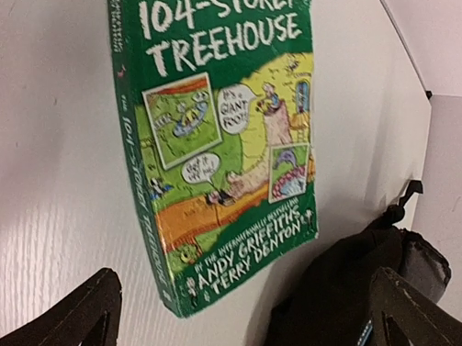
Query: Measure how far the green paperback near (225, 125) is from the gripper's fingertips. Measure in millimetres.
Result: 95 mm
